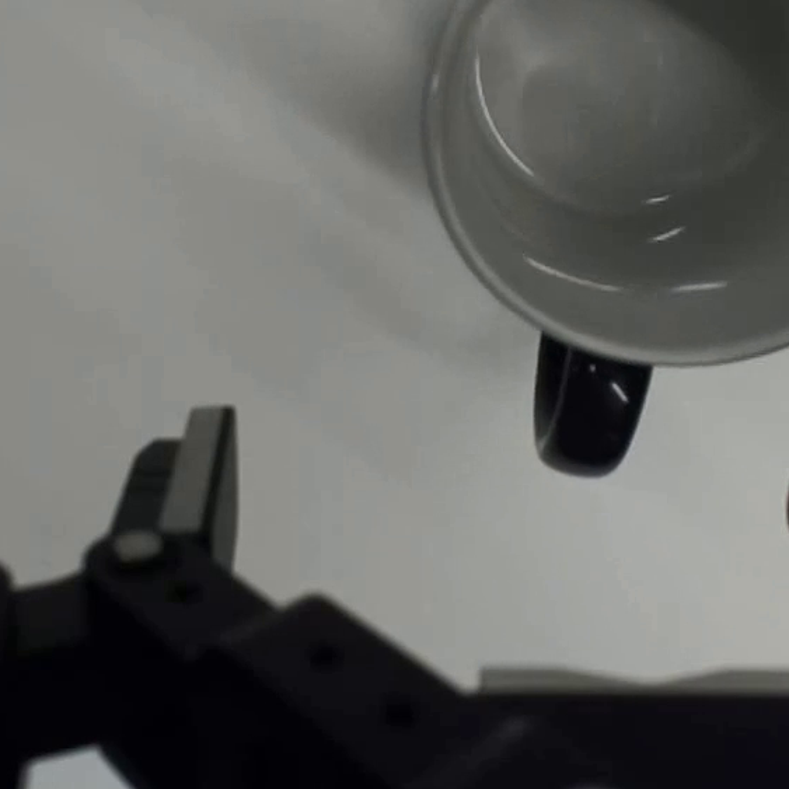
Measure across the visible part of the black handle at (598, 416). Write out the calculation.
Real span ≈ 2.2 cm
Edge pixels: (536, 398), (636, 428)
Span in the image = √((636 - 536)² + (428 - 398)²) = 104 px
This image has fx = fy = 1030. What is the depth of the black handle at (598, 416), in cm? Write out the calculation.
Distance from the camera = focal length · real span / span in the image = 1030 · 2.2 / 104 = 21.8 cm
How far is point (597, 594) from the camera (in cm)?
31.0
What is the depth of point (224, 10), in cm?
26.7
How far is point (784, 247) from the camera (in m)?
0.211
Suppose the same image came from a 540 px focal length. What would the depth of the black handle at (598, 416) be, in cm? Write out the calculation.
Distance from the camera = focal length · real span / span in the image = 540 · 2.2 / 104 = 11.4 cm
